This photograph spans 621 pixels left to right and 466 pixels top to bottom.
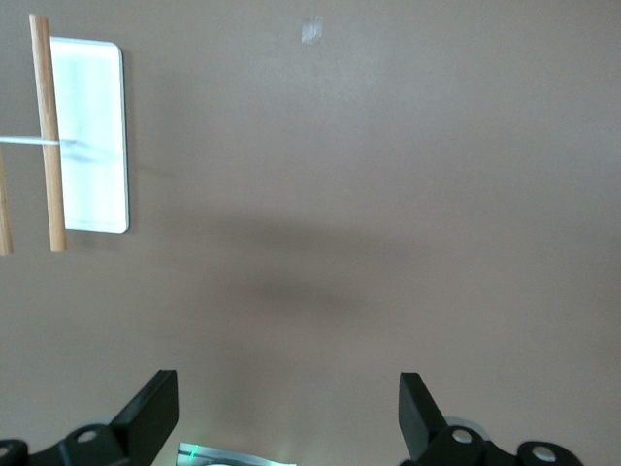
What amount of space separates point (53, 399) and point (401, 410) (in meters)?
0.667

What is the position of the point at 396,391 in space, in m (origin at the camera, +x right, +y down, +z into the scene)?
(0.128, 0.239, 0.578)

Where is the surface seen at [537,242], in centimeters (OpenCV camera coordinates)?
(30.8, 0.7, 51.5)

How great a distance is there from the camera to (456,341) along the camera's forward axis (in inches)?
21.84

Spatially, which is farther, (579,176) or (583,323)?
(583,323)

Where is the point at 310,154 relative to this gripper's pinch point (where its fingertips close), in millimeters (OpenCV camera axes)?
(7, -170, 328)

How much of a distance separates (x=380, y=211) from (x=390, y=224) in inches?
0.92

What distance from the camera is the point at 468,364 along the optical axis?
0.564 metres

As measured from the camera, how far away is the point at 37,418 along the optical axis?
1.990 ft

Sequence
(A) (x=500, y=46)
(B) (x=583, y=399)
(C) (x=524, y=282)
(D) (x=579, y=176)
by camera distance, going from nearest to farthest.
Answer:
1. (A) (x=500, y=46)
2. (D) (x=579, y=176)
3. (C) (x=524, y=282)
4. (B) (x=583, y=399)

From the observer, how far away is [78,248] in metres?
0.531

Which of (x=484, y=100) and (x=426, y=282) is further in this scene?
(x=426, y=282)

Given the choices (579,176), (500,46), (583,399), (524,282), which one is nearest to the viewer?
(500,46)

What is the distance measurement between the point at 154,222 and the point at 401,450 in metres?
0.523

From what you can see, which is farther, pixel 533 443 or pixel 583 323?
pixel 583 323

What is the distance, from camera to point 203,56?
465 mm

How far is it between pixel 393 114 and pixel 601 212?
0.312 metres

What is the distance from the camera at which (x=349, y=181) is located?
500 mm

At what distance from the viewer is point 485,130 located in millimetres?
479

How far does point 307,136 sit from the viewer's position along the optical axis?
486 millimetres

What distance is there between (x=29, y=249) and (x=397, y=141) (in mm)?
537

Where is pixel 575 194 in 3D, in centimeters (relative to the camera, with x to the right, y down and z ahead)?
(35.0, -5.7, 49.7)

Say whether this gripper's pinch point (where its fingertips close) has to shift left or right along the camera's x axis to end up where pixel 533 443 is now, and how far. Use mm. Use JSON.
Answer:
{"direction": "right", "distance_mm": 69}

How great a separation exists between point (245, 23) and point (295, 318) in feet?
1.298

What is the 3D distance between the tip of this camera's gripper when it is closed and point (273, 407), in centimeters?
47.6

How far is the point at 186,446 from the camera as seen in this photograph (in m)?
0.612

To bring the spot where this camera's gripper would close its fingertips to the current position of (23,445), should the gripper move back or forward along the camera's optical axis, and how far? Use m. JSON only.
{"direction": "back", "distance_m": 0.064}
